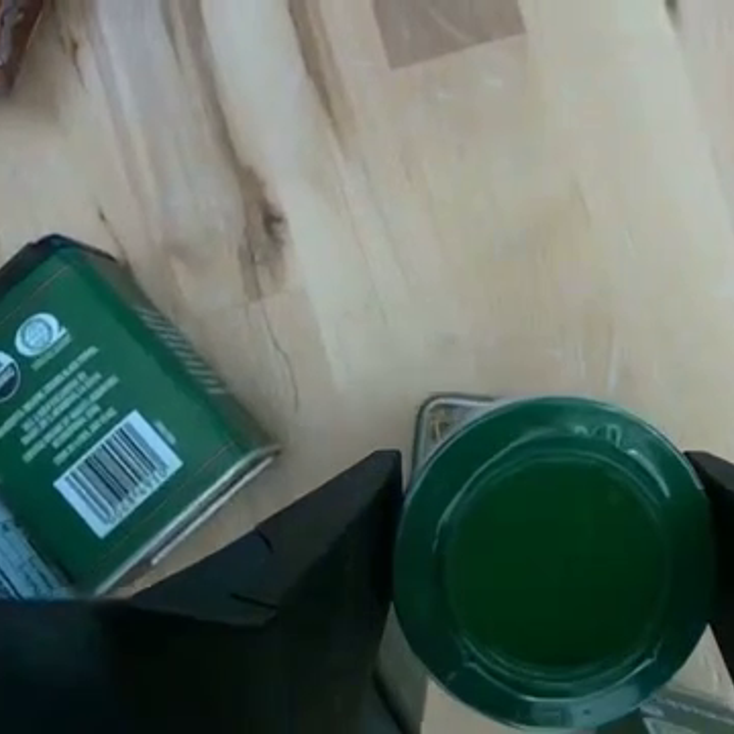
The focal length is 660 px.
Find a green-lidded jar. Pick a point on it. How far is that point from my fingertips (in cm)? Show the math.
Where the fingertips would meet: at (528, 489), depth ≈ 11.0 cm
Green-lidded jar: at (553, 563), depth ≈ 8.5 cm
Forward = object depth − fingertip depth = 8.5 − 11.0 = -2.5 cm
Right of the fingertips ≈ 0.1 cm
Down from the fingertips ≈ 0.5 cm
Straight-line distance = √(forward² + right² + down²) = √((-2.5)² + 0.1² + 0.5²) = 2.6 cm
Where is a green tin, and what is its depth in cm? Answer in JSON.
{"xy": [56, 374], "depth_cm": 16.9}
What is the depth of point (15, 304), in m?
0.170
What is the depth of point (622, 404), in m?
0.202
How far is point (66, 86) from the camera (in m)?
0.204
